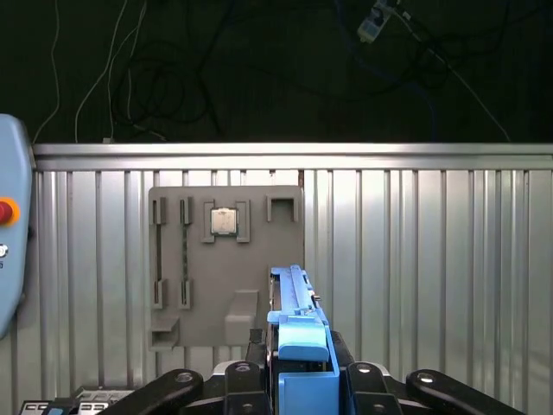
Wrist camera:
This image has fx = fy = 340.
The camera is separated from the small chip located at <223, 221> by 0.450 m.
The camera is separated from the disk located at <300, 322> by 0.131 m.
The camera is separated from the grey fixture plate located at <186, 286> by 0.445 m.
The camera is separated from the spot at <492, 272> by 0.480 m.
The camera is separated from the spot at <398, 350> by 0.478 m.
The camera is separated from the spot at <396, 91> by 1.306 m.
